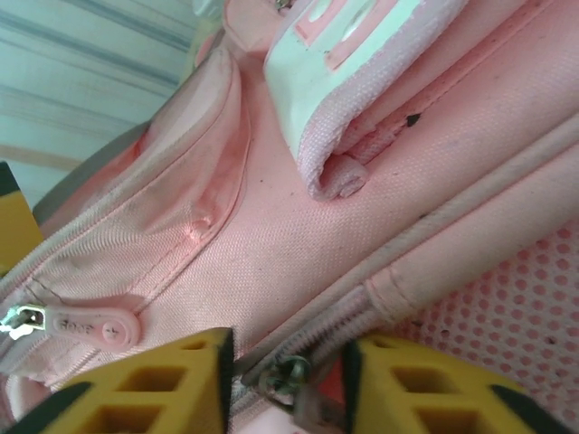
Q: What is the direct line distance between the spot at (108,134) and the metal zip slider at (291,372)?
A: ~74cm.
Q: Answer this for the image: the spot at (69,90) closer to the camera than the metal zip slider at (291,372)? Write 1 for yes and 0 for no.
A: 0
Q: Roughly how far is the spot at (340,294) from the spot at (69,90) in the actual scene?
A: ~72cm.
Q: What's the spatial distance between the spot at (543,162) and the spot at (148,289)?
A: ~11cm.
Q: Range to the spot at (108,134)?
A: ~70cm.
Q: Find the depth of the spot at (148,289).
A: ~11cm.
